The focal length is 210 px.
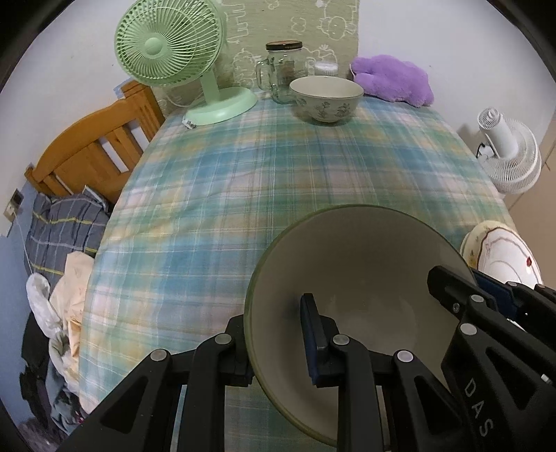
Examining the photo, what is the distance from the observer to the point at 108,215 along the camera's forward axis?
0.674 metres

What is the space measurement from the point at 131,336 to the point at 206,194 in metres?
0.207

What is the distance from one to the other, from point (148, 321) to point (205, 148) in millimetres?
285

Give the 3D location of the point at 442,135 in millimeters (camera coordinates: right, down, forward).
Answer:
(347, -228, 315)

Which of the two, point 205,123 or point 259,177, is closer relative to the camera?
point 259,177

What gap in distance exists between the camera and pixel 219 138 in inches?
13.34

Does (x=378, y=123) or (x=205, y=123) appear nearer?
(x=378, y=123)

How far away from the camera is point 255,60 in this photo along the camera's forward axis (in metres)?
0.386

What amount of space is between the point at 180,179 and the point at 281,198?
0.166 meters

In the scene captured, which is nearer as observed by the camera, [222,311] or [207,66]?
[222,311]

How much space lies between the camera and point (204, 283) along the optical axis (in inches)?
8.31

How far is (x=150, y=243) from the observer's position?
0.242m

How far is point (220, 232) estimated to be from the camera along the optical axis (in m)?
0.240

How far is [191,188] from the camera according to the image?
282mm

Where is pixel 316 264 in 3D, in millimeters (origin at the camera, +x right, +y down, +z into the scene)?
(22, 13, 127)

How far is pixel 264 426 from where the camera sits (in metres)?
0.139

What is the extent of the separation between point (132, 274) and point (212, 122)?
329 mm

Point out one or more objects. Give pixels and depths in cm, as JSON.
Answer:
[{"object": "large green-rimmed bowl", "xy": [361, 264], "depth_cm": 13.6}]
